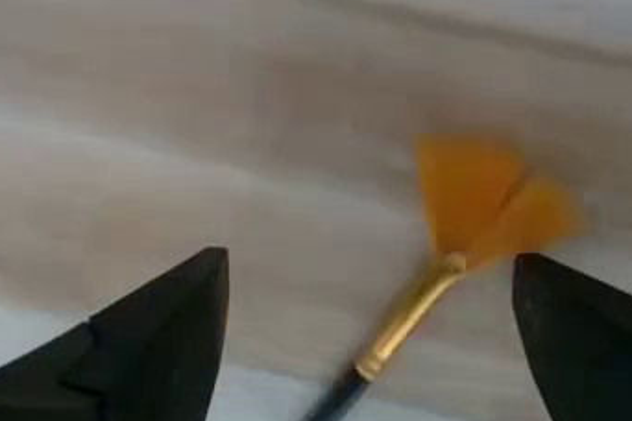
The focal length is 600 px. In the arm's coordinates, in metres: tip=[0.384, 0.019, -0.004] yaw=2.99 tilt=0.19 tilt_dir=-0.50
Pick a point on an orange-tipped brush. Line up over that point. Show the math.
Orange-tipped brush: at (499, 213)
Going straight down, the gripper lands at: (380, 258)
Gap right in the image ~ 0.022 m
Gap up in the image ~ 0.010 m
Image right, in the arm's axes = (cos(yaw), sin(yaw)) = (cos(2.99), sin(2.99)) = (-0.989, 0.151)
Image up, in the arm's axes = (-sin(yaw), cos(yaw)) = (-0.151, -0.989)
Move = gap right * image right + gap up * image up = 0.022 * (-0.989, 0.151) + 0.010 * (-0.151, -0.989) = (-0.023, -0.007) m
Goal = tip + move = (0.384, 0.019) + (-0.023, -0.007) = (0.361, 0.012) m
Length of the move = sqrt((-0.023)**2 + (-0.007)**2) = 0.024 m
Lined up before moving (within 0.02 m)? 0.024 >= 0.02, so no
